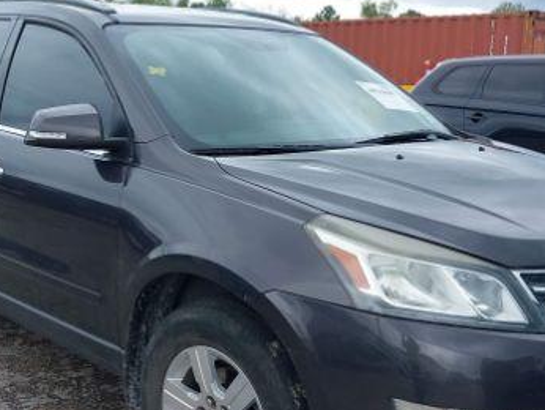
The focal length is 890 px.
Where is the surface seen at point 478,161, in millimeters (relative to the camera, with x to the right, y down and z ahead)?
(745, -155, 3275)

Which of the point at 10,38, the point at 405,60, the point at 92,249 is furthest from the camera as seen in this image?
the point at 405,60

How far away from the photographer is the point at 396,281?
2404 millimetres

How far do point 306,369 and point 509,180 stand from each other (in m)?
1.05

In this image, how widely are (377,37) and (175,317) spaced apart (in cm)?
1602

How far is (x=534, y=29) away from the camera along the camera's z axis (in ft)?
52.3

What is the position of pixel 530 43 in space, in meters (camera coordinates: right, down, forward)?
(4.48, -2.80, 15.91)

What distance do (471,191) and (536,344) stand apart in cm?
63

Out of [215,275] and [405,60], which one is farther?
[405,60]

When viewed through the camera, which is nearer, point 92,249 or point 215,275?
point 215,275

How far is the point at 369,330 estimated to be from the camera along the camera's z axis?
2346mm

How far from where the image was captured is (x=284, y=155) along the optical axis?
313 centimetres

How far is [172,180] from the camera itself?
2963 mm

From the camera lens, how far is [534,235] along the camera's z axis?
251cm

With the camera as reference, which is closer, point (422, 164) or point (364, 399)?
point (364, 399)

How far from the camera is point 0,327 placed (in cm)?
508

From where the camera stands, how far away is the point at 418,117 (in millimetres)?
4002

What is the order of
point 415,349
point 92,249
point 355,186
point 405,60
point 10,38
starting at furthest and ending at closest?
point 405,60
point 10,38
point 92,249
point 355,186
point 415,349

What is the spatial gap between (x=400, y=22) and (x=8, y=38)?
1447cm

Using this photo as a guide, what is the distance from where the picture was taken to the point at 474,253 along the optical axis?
2.41 m

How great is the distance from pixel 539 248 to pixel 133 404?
1549 millimetres

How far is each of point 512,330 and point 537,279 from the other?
179 millimetres

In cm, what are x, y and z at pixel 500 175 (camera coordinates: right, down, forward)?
(77, -10, 306)
